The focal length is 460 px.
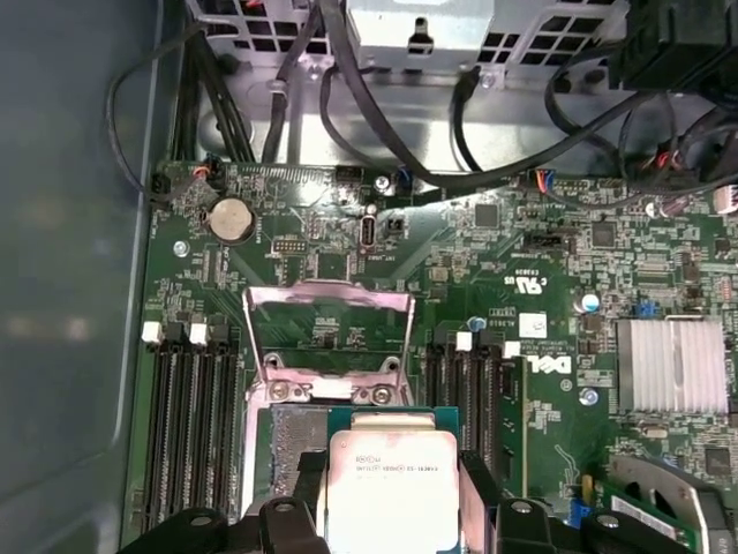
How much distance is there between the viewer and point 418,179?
8.84 inches

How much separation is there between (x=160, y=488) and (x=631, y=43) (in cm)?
26.8

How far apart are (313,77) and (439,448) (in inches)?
7.71

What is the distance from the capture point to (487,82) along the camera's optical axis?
0.245m

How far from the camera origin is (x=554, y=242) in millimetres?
214

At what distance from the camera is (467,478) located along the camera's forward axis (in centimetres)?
13.4

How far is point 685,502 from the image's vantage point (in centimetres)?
14.8

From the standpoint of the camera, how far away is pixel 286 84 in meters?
0.243

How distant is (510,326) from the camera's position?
0.712ft

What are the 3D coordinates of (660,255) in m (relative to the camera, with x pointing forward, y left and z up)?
(0.223, -0.144, 0.013)

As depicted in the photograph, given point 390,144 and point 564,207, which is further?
point 564,207

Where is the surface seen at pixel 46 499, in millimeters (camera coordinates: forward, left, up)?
(155, 110, -75)

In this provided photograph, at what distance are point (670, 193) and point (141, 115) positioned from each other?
0.256 m

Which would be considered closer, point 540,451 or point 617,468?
point 617,468

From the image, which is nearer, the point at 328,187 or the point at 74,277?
the point at 74,277

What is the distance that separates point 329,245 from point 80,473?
137 millimetres

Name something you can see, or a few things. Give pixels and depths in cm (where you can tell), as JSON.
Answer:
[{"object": "green motherboard", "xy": [519, 247], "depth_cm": 22.2}, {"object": "cpu cover", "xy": [367, 298]}]

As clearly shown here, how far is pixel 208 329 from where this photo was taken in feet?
0.650
